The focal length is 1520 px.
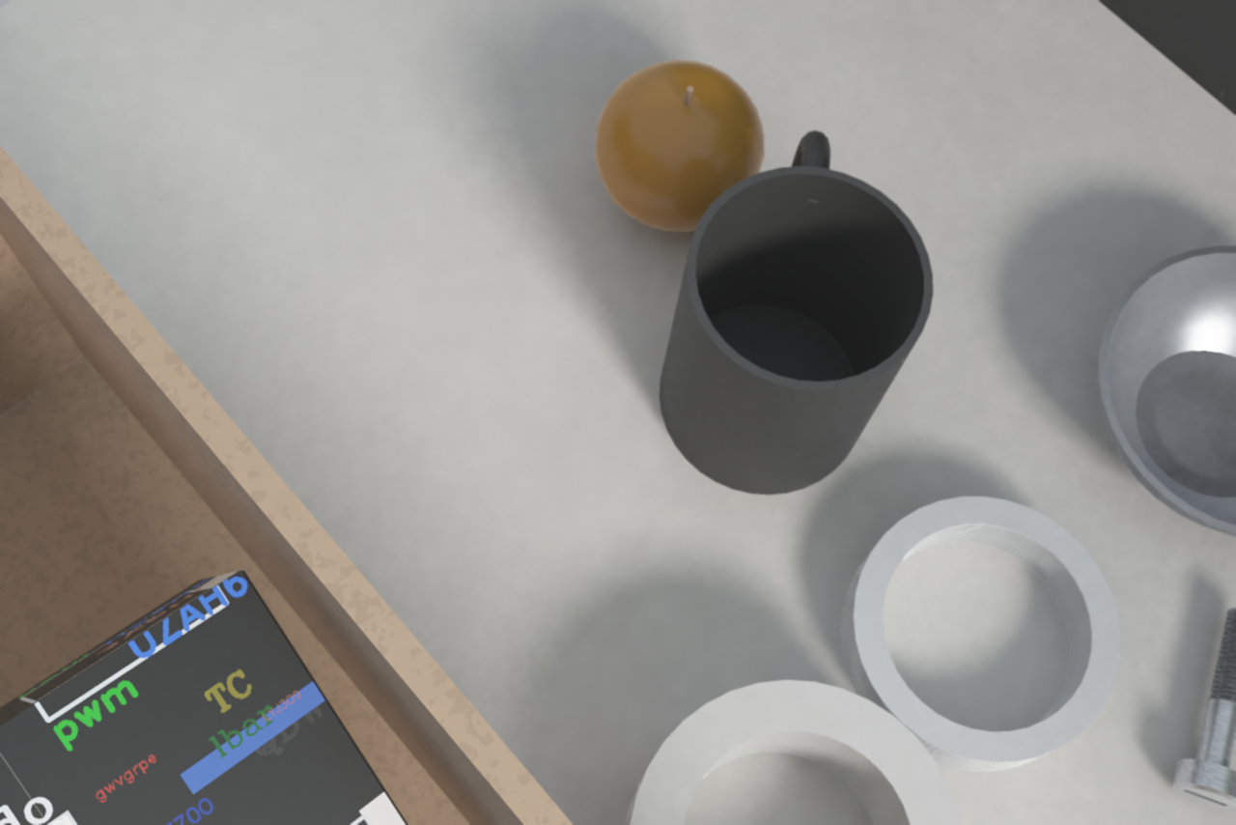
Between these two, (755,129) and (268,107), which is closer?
(755,129)

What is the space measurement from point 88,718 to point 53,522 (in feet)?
0.750

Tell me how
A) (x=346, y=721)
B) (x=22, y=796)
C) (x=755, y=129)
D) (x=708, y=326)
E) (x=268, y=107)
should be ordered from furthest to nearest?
(x=268, y=107) > (x=755, y=129) > (x=346, y=721) > (x=708, y=326) > (x=22, y=796)

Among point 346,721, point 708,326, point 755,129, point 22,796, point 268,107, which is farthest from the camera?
point 268,107

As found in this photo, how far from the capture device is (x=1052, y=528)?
1.836ft

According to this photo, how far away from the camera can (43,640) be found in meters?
0.545

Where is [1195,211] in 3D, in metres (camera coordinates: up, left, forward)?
(0.085, -0.243, 0.639)

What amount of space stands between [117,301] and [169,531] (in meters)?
0.220

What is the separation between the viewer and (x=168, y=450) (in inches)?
20.86

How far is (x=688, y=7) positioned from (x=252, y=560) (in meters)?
0.302

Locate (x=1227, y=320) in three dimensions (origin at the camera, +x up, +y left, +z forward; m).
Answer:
(0.037, -0.244, 0.607)

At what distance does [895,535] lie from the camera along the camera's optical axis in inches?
21.86

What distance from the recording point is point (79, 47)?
2.089ft

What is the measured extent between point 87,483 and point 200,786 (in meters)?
0.238

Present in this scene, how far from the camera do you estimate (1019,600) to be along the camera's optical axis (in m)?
0.574

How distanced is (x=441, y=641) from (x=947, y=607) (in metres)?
0.190

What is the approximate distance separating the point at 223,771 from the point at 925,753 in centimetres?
24.3

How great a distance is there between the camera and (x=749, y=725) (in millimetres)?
503

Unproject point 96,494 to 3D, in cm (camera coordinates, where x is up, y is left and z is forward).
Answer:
(-3.0, 19.4, 56.5)

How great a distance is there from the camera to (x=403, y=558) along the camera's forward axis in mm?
566

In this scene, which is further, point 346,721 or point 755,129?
point 755,129

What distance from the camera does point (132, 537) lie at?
560 mm
